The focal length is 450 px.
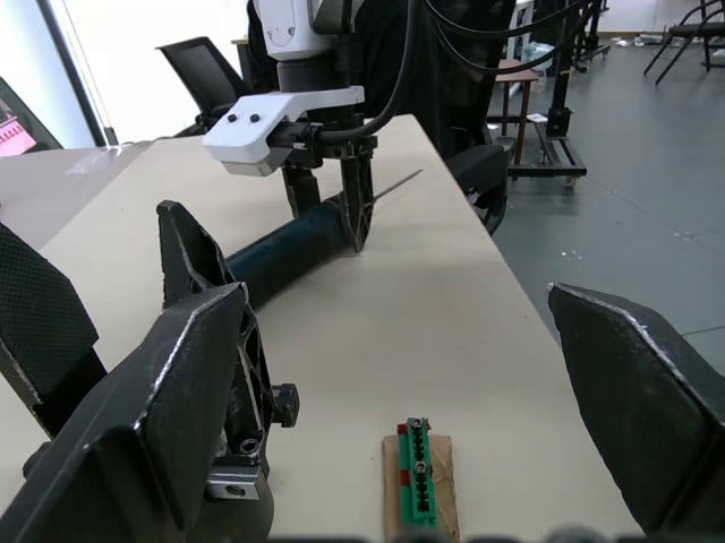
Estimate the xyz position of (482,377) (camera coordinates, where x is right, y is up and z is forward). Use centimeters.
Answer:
(6.2, -5.7, 23.5)

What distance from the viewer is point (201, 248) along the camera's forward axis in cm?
11.8

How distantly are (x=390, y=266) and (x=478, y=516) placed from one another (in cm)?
18.7

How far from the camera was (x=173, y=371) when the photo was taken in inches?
2.60

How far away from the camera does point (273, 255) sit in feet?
0.96

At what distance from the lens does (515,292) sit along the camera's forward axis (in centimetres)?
29.4

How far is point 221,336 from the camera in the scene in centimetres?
8.7

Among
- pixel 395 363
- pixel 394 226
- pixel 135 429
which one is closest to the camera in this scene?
pixel 135 429

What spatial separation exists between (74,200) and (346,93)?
37.2 cm

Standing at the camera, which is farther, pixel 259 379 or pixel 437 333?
pixel 437 333

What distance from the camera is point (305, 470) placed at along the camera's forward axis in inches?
7.86

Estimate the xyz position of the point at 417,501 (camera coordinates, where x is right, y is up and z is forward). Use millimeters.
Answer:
(21, -88, 168)

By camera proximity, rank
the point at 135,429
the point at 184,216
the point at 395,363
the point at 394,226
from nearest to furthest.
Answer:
1. the point at 135,429
2. the point at 184,216
3. the point at 395,363
4. the point at 394,226

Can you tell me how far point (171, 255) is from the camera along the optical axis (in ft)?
0.36

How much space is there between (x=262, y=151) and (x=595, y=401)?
0.22 meters

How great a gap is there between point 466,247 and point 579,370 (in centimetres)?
26.6

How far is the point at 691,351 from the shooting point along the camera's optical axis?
0.223 feet

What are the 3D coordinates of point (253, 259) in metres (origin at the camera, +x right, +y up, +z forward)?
(-0.067, 0.004, 0.282)

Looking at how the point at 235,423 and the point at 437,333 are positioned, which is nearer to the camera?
the point at 235,423

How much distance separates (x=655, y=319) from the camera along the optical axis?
0.07 m

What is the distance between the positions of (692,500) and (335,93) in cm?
27.3

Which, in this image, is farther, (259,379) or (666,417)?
(259,379)

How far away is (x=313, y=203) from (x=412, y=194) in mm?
125
